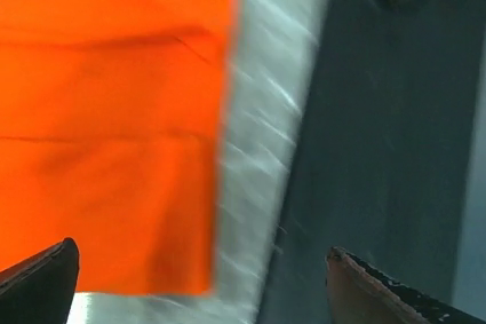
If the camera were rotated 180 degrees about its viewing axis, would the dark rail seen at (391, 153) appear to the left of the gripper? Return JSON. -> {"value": "yes"}
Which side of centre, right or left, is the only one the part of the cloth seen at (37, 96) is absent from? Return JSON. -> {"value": "right"}
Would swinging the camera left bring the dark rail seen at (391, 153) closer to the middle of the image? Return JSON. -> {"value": "no"}
